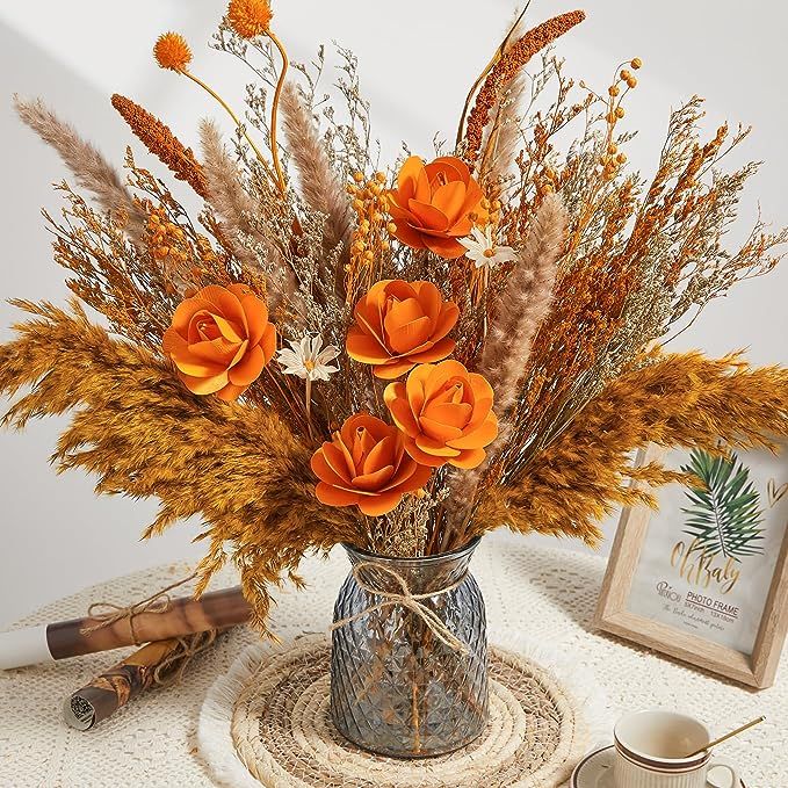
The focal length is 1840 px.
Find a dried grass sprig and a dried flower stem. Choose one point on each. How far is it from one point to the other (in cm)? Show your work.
Dried grass sprig: pixel (523, 303), depth ≈ 136.7 cm
Dried flower stem: pixel (276, 108), depth ≈ 144.2 cm
Gap across the image ≈ 24.5 cm
Depth gap = 144.2 − 136.7 = 7.5 cm
Straight-line distance = √(gap across the image² + depth gap²) = √(24.5² + 7.5²) = 25.6 cm
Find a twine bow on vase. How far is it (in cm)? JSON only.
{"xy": [405, 604], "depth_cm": 150.9}
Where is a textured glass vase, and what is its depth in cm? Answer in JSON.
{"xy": [410, 656], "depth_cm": 155.3}
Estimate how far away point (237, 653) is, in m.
1.790
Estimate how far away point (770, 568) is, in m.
1.741
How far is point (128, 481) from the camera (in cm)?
143.9
